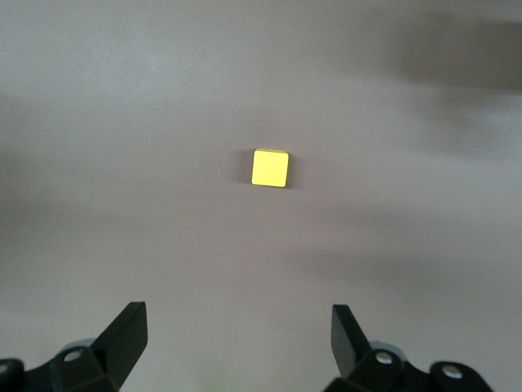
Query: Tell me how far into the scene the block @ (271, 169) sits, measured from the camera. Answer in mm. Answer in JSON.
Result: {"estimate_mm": 460}
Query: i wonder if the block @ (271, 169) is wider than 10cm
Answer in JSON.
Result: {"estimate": false}
